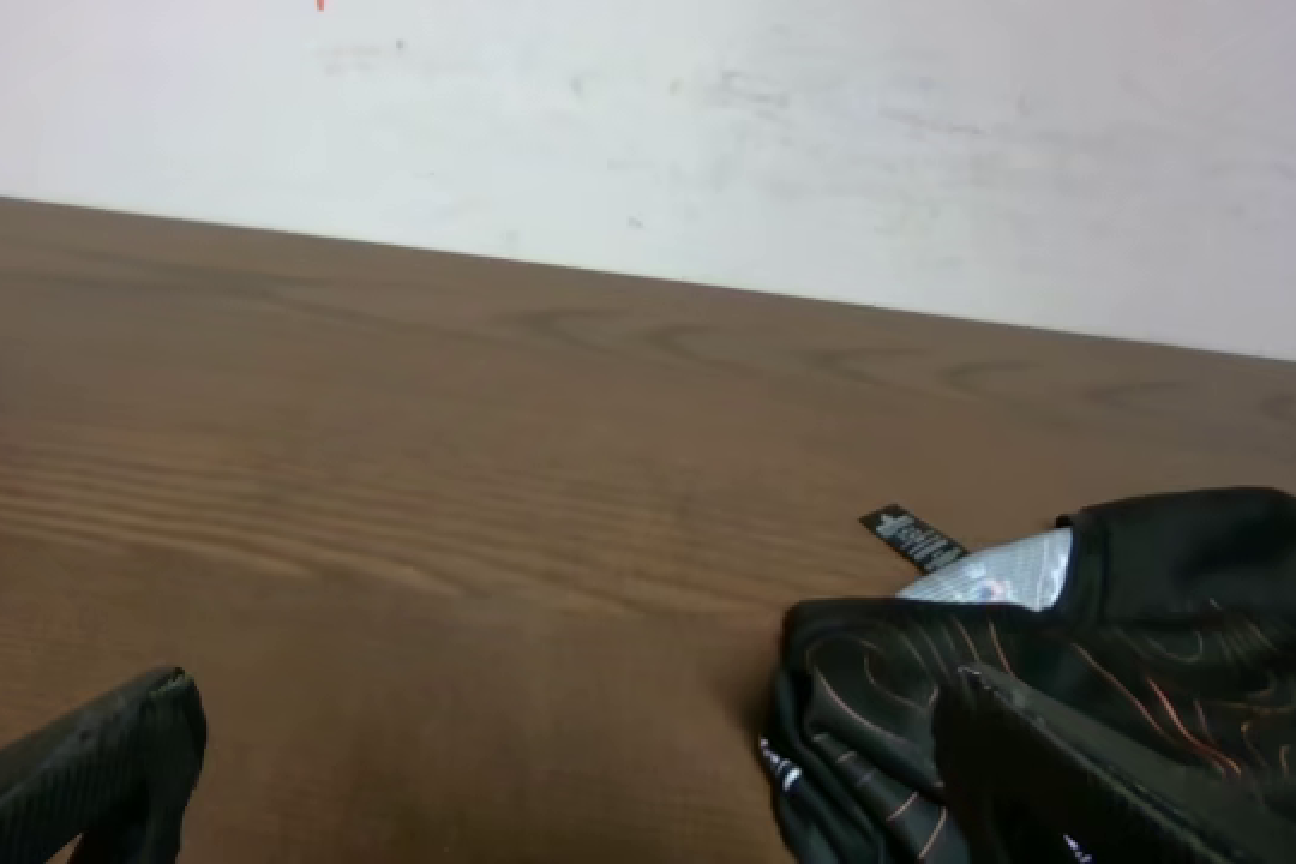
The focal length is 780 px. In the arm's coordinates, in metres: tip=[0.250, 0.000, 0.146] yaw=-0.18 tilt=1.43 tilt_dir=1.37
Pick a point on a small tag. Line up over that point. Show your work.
Small tag: at (913, 538)
Going straight down, the gripper lands: below the image
Error right in the image ≈ 0.189 m
Error up in the image ≈ 0.229 m
Image right, in the arm's axes = (cos(yaw), sin(yaw)) = (cos(-0.18), sin(-0.18)) = (0.984, -0.179)
Image up, in the arm's axes = (-sin(yaw), cos(yaw)) = (0.179, 0.984)
Move = error right × image right + error up × image up = 0.189 × (0.984, -0.179) + 0.229 × (0.179, 0.984) = (0.227, 0.192) m
Goal = tip + move = (0.250, 0.000) + (0.227, 0.192) = (0.477, 0.192) m
Distance to move = √(0.227² + 0.192²) = 0.297 m
Lined up to begin with (within 0.02 m)? 0.297 ≥ 0.02, so no
